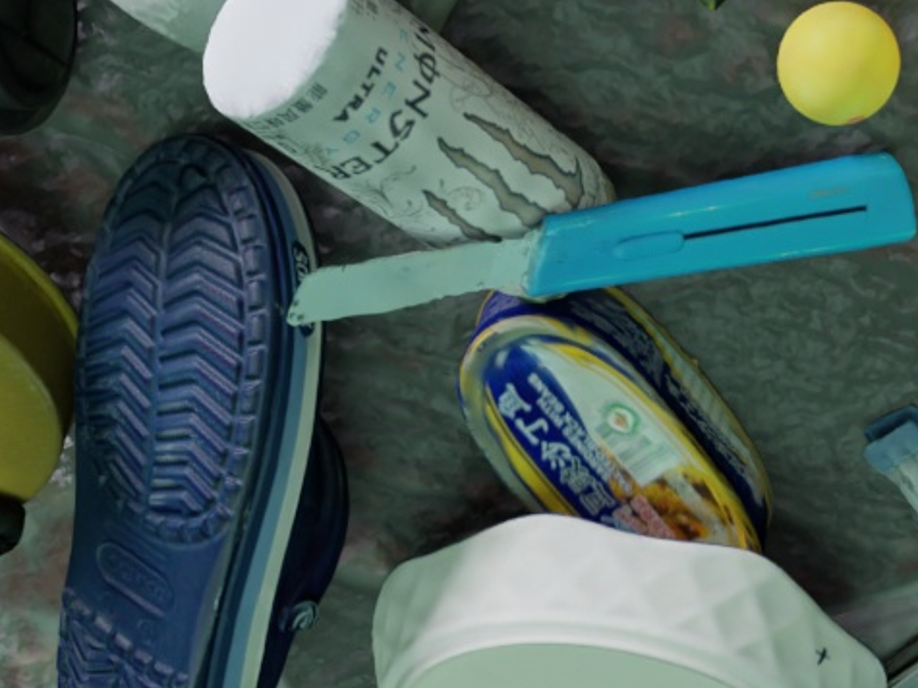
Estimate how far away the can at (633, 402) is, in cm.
66.5
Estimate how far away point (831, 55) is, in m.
0.568
